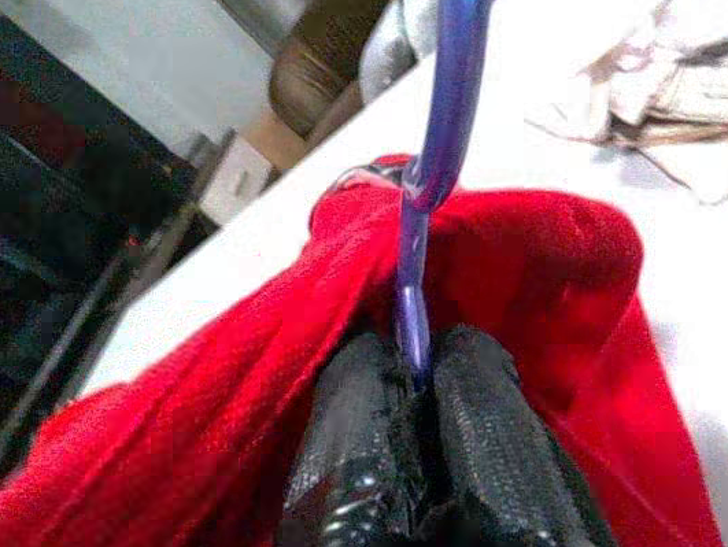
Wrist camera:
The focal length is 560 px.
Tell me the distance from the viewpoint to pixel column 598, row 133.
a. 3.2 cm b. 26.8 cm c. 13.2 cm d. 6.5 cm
b
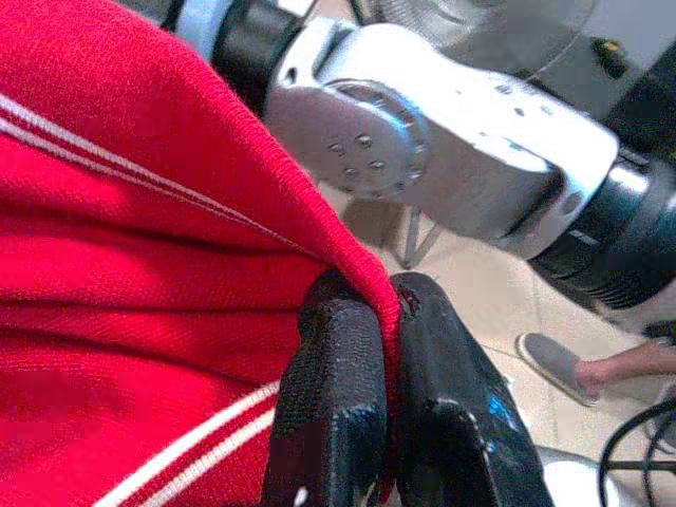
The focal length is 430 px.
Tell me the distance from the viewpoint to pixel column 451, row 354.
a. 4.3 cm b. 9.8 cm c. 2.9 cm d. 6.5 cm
d
